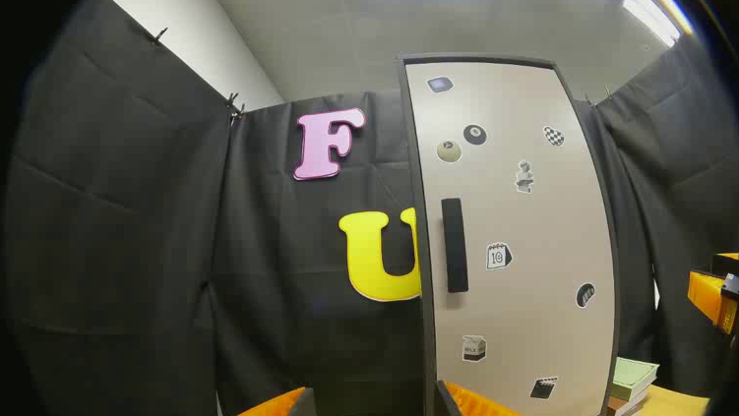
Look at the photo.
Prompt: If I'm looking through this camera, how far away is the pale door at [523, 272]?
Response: About 0.457 m

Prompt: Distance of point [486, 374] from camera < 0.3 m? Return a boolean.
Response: False

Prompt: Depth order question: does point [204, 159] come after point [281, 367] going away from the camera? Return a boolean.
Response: True

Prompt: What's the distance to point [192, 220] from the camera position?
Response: About 1.053 m

